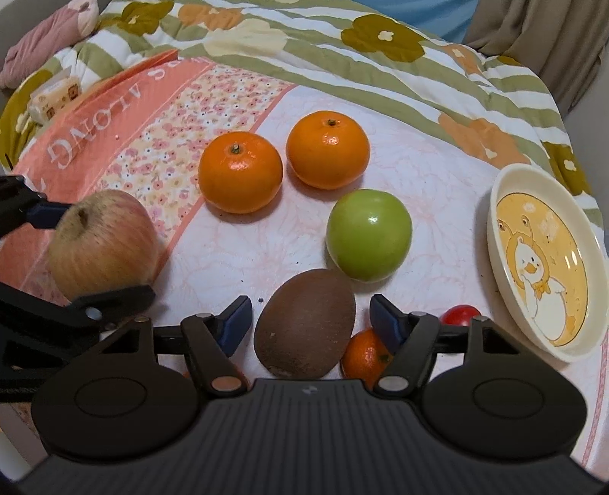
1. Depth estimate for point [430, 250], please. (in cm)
19.8 centimeters
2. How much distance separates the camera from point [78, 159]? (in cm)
18.8 centimeters
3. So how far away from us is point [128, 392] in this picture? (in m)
0.046 meters
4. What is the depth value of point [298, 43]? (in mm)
620 millimeters
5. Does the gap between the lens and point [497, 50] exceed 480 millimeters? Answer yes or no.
yes
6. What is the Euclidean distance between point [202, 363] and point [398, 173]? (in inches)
8.5 inches
